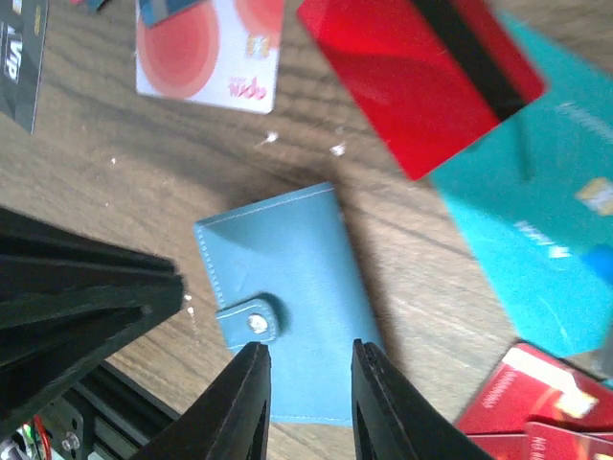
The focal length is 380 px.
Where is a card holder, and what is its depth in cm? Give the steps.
Location: (278, 254)
Edge pixels: (259, 203), (328, 424)
Apparent span = sqrt((328 - 259)^2 + (424 - 203)^2) = 232 px
Real span ≈ 10.5 cm
Depth = focal length * real span / apparent span = 380 * 10.5 / 232 = 17.2 cm
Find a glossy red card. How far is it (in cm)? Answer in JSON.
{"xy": [522, 392], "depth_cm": 14.5}
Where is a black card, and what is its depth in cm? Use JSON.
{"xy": [22, 16], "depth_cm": 22.8}
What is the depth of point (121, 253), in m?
0.13
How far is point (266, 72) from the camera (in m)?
0.16
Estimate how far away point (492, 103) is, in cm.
12.8
